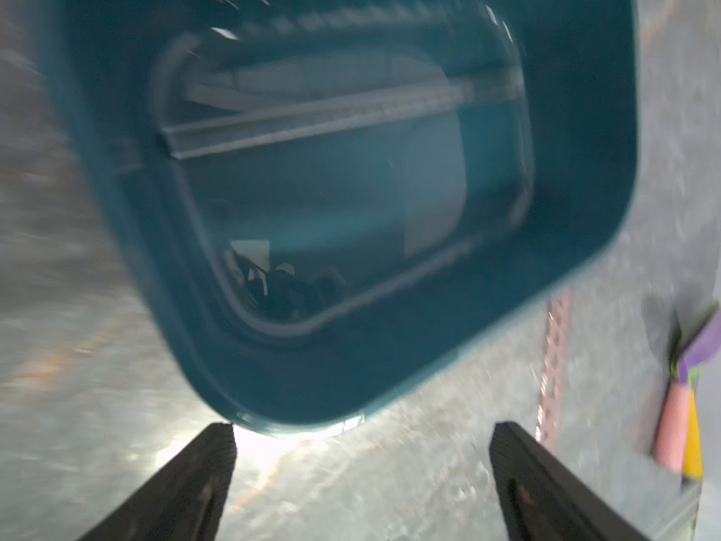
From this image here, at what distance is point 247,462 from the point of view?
16.3 cm

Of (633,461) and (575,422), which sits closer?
(575,422)

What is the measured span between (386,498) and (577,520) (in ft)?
0.593

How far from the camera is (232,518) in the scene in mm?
164

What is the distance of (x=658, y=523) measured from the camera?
1.468ft

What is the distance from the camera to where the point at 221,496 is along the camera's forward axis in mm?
88

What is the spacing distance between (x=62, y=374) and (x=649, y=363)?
52.8cm

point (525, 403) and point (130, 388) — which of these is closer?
point (130, 388)

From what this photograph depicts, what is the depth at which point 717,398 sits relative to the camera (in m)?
0.444

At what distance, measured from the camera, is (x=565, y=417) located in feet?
0.977

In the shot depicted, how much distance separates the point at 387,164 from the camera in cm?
17.3

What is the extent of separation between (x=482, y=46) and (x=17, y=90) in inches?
9.08

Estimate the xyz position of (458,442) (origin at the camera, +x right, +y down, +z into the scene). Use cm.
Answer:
(7.5, 12.3, 23.5)

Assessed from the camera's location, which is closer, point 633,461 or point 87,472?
point 87,472

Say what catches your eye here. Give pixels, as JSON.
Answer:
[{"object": "storage box", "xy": [577, 140]}]

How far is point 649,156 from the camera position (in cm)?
30.3

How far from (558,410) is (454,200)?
0.750 ft

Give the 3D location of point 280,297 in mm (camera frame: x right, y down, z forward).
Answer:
(-41, 13, 155)
